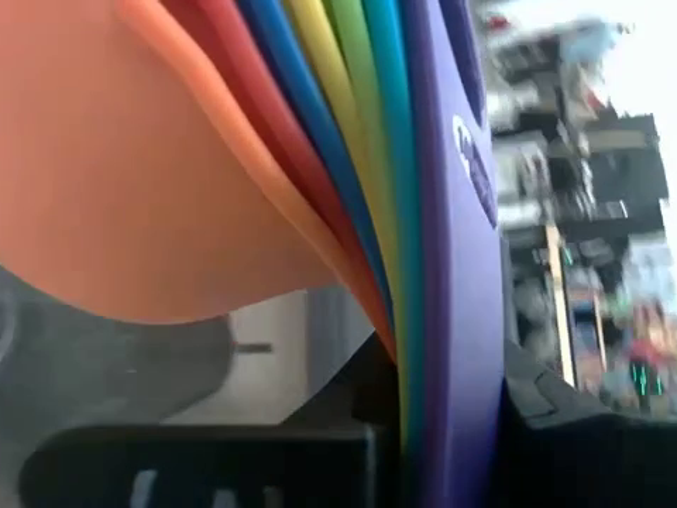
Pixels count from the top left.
Along the camera's viewing axis, point (528, 47) is 294 cm out.
Along the camera's viewing axis, point (23, 301) is 15 cm out.
Along the camera's viewing axis, point (402, 136) is 6 cm out.
Along the camera's viewing axis, point (672, 243) is 260 cm out.
Along the camera's viewing axis, point (442, 411) is 6 cm out.
Along the camera's viewing axis, point (533, 37) is 294 cm out.
